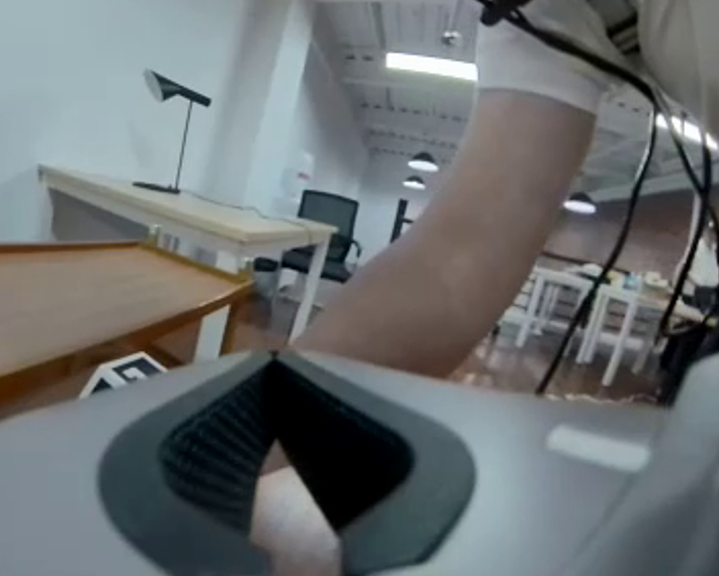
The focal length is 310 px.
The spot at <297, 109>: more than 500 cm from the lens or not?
no
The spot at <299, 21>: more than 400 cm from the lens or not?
no
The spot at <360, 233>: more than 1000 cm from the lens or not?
no
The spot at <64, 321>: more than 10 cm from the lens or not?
yes
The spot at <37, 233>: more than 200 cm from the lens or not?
no
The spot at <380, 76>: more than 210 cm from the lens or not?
yes
